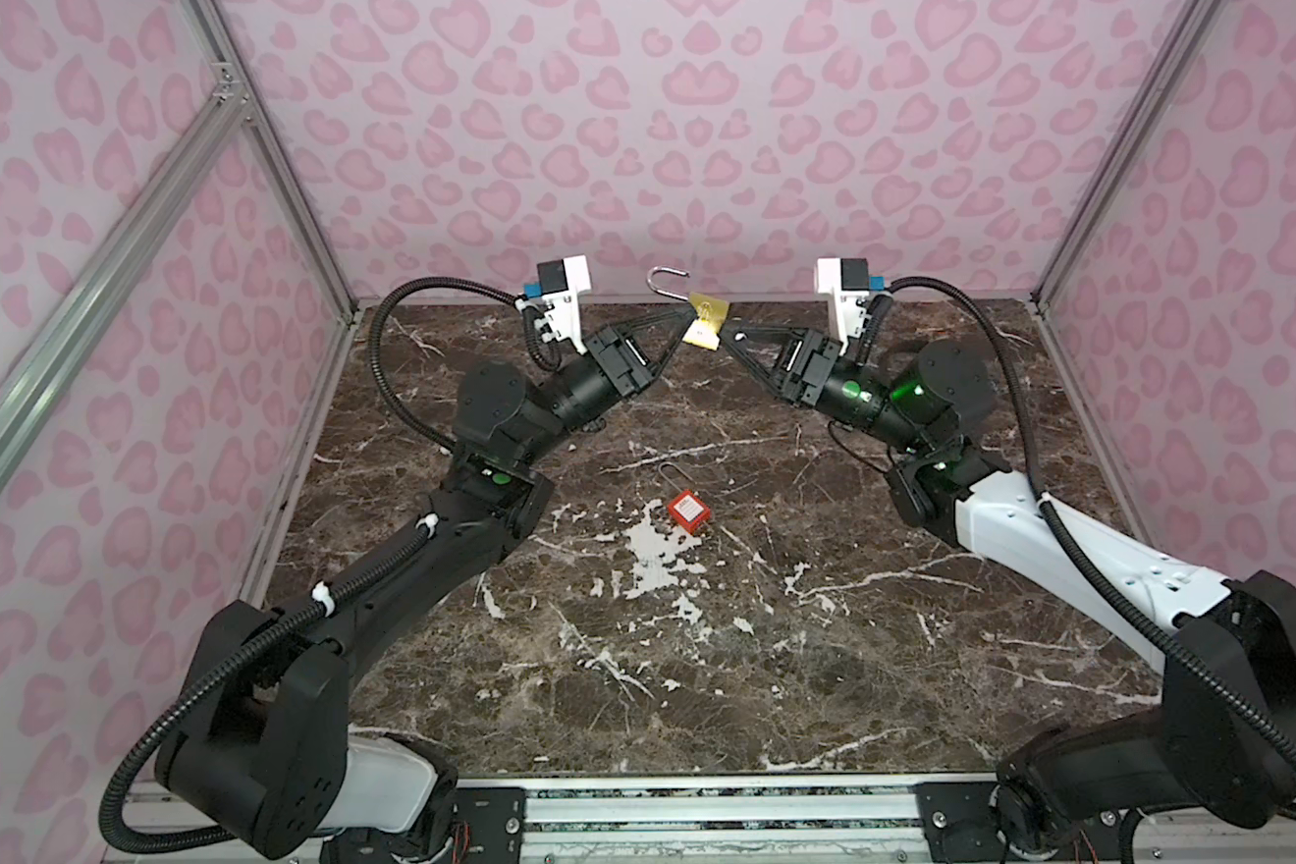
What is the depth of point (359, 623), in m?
0.467
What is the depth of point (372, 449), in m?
1.043
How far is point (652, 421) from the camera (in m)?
1.078
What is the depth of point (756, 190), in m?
1.110
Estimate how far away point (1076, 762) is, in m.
0.592
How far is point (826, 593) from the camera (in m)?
0.910
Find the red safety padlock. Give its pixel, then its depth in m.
(687, 510), 0.960 m
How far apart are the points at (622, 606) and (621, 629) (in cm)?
2.8
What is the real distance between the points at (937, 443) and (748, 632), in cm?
39.5
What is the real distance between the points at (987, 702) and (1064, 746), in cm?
22.1
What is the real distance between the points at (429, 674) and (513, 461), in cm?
40.3
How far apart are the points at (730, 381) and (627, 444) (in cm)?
19.2
